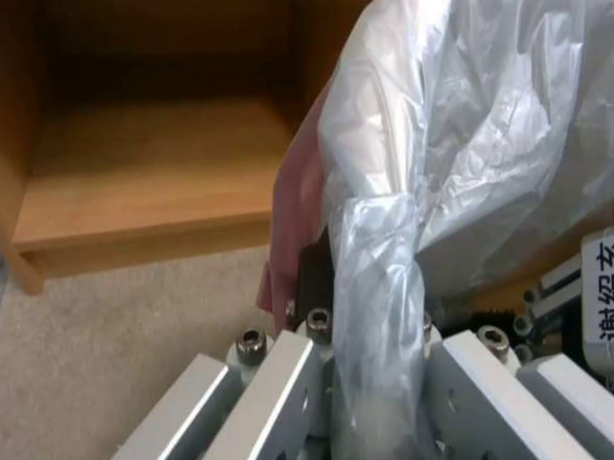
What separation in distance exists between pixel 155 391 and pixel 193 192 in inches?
7.02

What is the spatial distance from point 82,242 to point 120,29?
0.972 feet

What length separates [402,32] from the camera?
10.4 cm

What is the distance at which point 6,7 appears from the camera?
0.398 metres

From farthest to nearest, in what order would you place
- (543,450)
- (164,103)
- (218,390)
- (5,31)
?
(164,103), (5,31), (218,390), (543,450)

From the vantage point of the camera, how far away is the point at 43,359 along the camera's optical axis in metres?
0.376

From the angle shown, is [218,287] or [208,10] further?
[208,10]

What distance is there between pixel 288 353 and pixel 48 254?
16.53 inches

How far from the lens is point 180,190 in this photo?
43.2cm

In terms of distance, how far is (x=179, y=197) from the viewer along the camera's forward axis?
427 millimetres

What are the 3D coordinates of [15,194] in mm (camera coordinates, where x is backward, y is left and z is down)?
(-378, 316, -29)

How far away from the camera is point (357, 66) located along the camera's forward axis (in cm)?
10.9

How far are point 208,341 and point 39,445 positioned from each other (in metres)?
0.171

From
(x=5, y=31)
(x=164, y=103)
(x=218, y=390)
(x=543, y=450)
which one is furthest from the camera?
(x=164, y=103)

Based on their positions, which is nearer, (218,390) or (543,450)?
(543,450)

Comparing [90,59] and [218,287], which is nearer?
[218,287]

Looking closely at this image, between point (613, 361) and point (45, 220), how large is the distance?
1.570 ft

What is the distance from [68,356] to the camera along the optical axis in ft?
1.249

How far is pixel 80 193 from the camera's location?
0.407 meters

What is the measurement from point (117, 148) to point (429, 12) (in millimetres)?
452

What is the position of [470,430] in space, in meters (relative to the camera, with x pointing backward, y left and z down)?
(-0.077, -0.037, 0.034)

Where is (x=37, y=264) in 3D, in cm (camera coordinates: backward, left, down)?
(-39.9, 30.8, 3.0)

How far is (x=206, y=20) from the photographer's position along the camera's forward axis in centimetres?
56.9
